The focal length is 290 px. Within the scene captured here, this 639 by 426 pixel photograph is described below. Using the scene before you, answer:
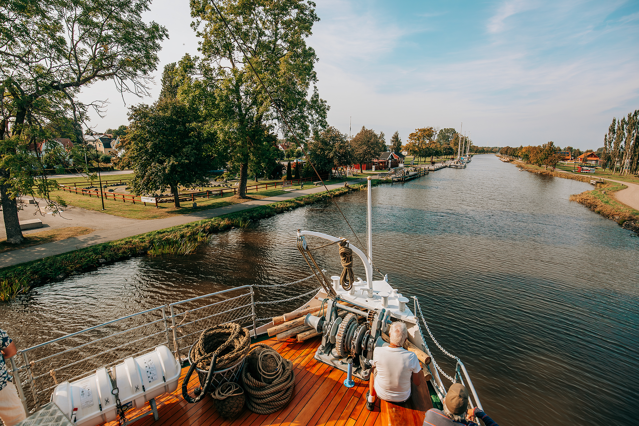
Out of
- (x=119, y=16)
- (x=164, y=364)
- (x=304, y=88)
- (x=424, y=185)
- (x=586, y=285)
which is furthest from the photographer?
(x=424, y=185)

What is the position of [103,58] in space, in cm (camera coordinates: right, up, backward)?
(-1188, 851, -1592)

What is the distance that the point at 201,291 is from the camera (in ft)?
39.7

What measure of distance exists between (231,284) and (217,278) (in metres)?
0.96

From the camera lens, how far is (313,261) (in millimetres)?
5727

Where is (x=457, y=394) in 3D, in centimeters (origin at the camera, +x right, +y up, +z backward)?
(142, -185, -296)

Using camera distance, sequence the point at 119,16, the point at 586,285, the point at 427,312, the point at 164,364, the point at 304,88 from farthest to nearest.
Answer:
the point at 304,88 > the point at 119,16 > the point at 586,285 > the point at 427,312 > the point at 164,364

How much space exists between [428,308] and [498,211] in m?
22.1

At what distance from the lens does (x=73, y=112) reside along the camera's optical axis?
1505cm

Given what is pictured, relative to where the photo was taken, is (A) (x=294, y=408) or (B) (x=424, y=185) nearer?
(A) (x=294, y=408)

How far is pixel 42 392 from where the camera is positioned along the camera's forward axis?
7719mm

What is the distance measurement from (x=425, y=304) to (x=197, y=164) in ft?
63.2

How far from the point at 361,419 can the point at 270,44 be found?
27395mm

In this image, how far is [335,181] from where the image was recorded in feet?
151

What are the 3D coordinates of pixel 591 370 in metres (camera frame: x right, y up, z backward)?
(7.90, -4.57, -8.41)

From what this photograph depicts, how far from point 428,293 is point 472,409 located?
9224mm

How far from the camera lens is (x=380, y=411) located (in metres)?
4.33

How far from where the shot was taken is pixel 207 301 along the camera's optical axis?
11.3m

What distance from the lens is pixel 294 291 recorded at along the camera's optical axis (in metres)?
12.3

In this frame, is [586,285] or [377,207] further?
[377,207]

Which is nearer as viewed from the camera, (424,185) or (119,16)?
(119,16)

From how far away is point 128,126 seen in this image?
21641mm

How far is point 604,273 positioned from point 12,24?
98.8 ft
